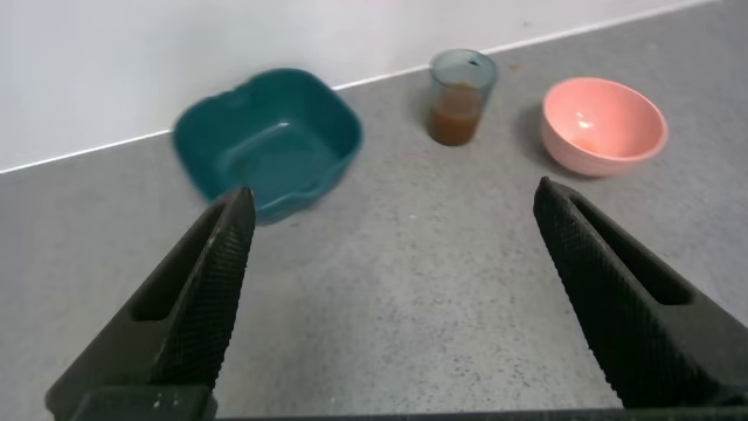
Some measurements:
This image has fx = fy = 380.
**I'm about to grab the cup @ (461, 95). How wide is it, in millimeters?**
74

